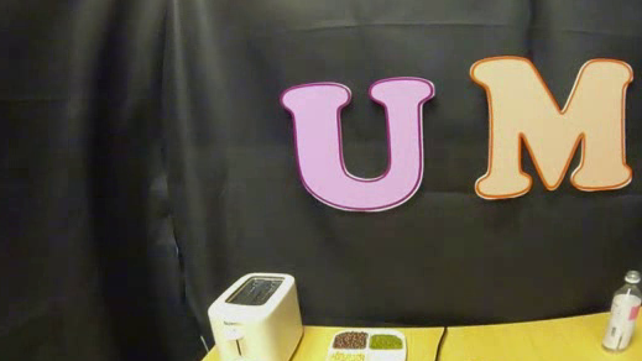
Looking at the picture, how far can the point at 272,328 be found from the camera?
651 millimetres

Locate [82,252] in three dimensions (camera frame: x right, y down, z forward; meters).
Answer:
(-0.432, 0.139, 0.604)

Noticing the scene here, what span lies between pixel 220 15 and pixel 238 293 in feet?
2.228

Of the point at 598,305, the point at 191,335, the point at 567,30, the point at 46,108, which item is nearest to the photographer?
the point at 46,108

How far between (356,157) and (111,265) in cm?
55.5

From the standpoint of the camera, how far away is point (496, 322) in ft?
2.575

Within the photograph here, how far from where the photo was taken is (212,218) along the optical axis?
2.875 ft

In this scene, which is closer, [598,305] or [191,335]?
[598,305]

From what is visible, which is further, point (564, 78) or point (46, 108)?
point (564, 78)

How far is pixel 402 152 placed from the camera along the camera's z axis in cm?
77.4

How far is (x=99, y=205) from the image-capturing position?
26.32 inches

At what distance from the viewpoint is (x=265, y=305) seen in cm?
66.7

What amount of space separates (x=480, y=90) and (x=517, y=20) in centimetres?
19.1

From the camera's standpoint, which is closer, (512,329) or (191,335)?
(512,329)

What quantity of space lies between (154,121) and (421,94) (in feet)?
1.924

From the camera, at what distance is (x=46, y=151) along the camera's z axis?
0.547 meters

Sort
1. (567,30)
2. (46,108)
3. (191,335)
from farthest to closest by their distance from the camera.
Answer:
(191,335) > (567,30) > (46,108)

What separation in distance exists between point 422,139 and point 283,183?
30.9cm

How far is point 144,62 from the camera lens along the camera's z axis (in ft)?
2.586

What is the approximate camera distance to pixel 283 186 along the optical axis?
0.846 m

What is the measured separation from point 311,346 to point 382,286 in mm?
222

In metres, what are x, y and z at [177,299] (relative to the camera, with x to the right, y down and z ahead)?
(-0.353, 0.319, 0.870)

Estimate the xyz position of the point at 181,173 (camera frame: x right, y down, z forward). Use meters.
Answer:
(-0.318, -0.019, 0.858)
